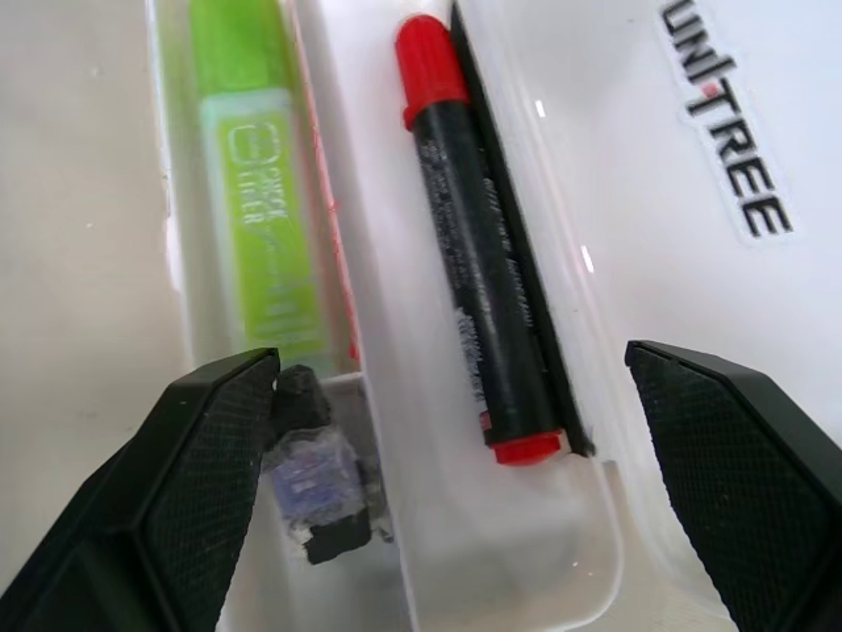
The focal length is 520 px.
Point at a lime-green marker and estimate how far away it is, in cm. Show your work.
Position in the image: (258, 196)
Endpoints: (211, 195), (303, 181)
Span in the image = √((303 - 211)² + (195 - 181)²) = 93 px
True span ≈ 2.4 cm
Distance = focal length · true span / span in the image = 520 · 2.4 / 93 = 13.4 cm
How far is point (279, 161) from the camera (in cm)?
13.0
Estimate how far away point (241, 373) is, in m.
0.084
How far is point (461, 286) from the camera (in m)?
0.128
